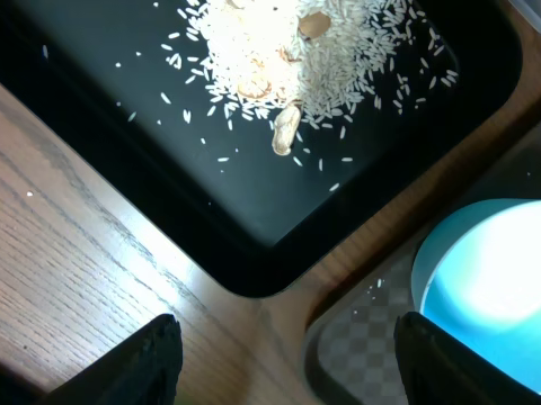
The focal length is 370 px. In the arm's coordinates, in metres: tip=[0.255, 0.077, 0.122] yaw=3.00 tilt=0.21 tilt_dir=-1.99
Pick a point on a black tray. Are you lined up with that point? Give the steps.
Black tray: pixel (254, 218)
Spot straight below the gripper: (271, 204)
Gap right in the image ~ -0.011 m
Gap up in the image ~ -0.009 m
Image right, in the arm's axes = (cos(yaw), sin(yaw)) = (cos(3.00), sin(3.00)) = (-0.990, 0.141)
Image up, in the arm's axes = (-sin(yaw), cos(yaw)) = (-0.141, -0.990)
Move = gap right * image right + gap up * image up = -0.011 * (-0.990, 0.141) + (-0.009) * (-0.141, -0.990) = (0.012, 0.007) m
Goal = tip + move = (0.255, 0.077) + (0.012, 0.007) = (0.267, 0.084) m
Length of the move = sqrt(0.012**2 + 0.007**2) = 0.014 m
Lined up (within 0.02 m)? 0.014 < 0.02, so yes
